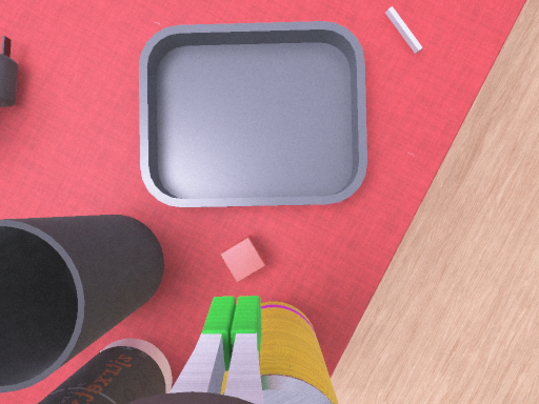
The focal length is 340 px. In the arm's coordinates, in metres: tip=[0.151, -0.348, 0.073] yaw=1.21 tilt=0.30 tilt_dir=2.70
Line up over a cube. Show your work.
Cube: at (243, 258)
Going straight down, the gripper lands at: (251, 273)
Gap right in the picture ≈ -0.005 m
Gap up in the picture ≈ 0.011 m
Picture right, in the arm's axes = (cos(yaw), sin(yaw)) = (cos(1.21), sin(1.21)) = (0.353, 0.936)
Picture up, in the arm's axes = (-sin(yaw), cos(yaw)) = (-0.936, 0.353)
Move = gap right * picture right + gap up * picture up = -0.005 * (0.353, 0.936) + 0.011 * (-0.936, 0.353) = (-0.012, -0.001) m
Target = tip + move = (0.151, -0.348) + (-0.012, -0.001) = (0.139, -0.349) m
Distance to move = sqrt((-0.012)^2 + (-0.001)^2) = 0.012 m
Already lined up (within 0.02 m)? 0.012 < 0.02, so yes
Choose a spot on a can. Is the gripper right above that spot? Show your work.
Can: at (291, 359)
Going straight down, the gripper lands at: (251, 273)
Gap right in the picture ≈ 0.023 m
Gap up in the picture ≈ -0.027 m
Picture right, in the arm's axes = (cos(yaw), sin(yaw)) = (cos(1.21), sin(1.21)) = (0.353, 0.936)
Picture up, in the arm's axes = (-sin(yaw), cos(yaw)) = (-0.936, 0.353)
Move = gap right * picture right + gap up * picture up = 0.023 * (0.353, 0.936) + (-0.027) * (-0.936, 0.353) = (0.033, 0.012) m
Target = tip + move = (0.151, -0.348) + (0.033, 0.012) = (0.184, -0.336) m
Distance to move = sqrt(0.033^2 + 0.012^2) = 0.035 m
Lined up (within 0.02 m)? 0.035 >= 0.02, so no
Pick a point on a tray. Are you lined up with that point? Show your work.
Tray: at (253, 114)
Going straight down, the gripper lands at: (251, 273)
Gap right in the picture ≈ 0.003 m
Gap up in the picture ≈ 0.120 m
Picture right, in the arm's axes = (cos(yaw), sin(yaw)) = (cos(1.21), sin(1.21)) = (0.353, 0.936)
Picture up, in the arm's axes = (-sin(yaw), cos(yaw)) = (-0.936, 0.353)
Move = gap right * picture right + gap up * picture up = 0.003 * (0.353, 0.936) + 0.120 * (-0.936, 0.353) = (-0.111, 0.045) m
Target = tip + move = (0.151, -0.348) + (-0.111, 0.045) = (0.040, -0.303) m
Distance to move = sqrt((-0.111)^2 + 0.045^2) = 0.120 m
Lined up (within 0.02 m)? 0.120 >= 0.02, so no
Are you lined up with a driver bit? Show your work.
Driver bit: at (403, 29)
Going straight down, the gripper lands at: (251, 273)
Gap right in the picture ≈ 0.121 m
Gap up in the picture ≈ 0.181 m
Picture right, in the arm's axes = (cos(yaw), sin(yaw)) = (cos(1.21), sin(1.21)) = (0.353, 0.936)
Picture up, in the arm's axes = (-sin(yaw), cos(yaw)) = (-0.936, 0.353)
Move = gap right * picture right + gap up * picture up = 0.121 * (0.353, 0.936) + 0.181 * (-0.936, 0.353) = (-0.127, 0.177) m
Target = tip + move = (0.151, -0.348) + (-0.127, 0.177) = (0.024, -0.171) m
Distance to move = sqrt((-0.127)^2 + 0.177^2) = 0.218 m
Lined up (within 0.02 m)? 0.218 >= 0.02, so no
